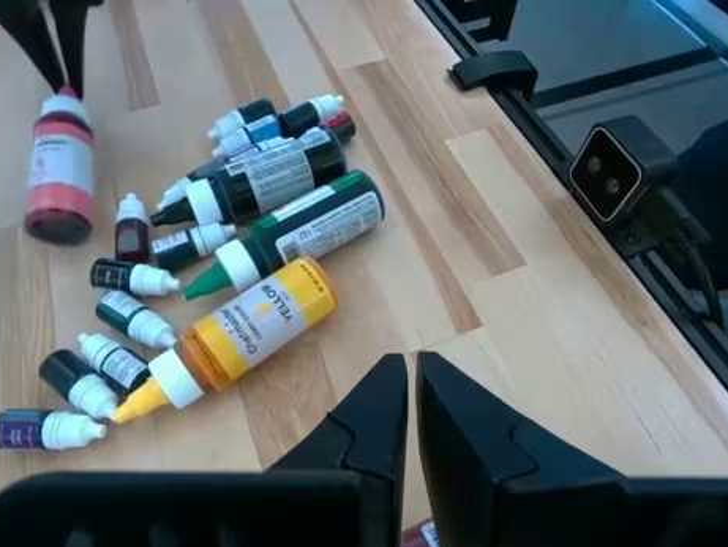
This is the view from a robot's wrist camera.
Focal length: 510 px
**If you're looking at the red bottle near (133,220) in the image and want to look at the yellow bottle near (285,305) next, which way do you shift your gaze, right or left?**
right

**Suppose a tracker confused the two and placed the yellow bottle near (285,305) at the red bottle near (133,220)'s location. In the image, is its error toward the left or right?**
left

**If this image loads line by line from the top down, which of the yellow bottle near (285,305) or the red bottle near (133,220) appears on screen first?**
the red bottle

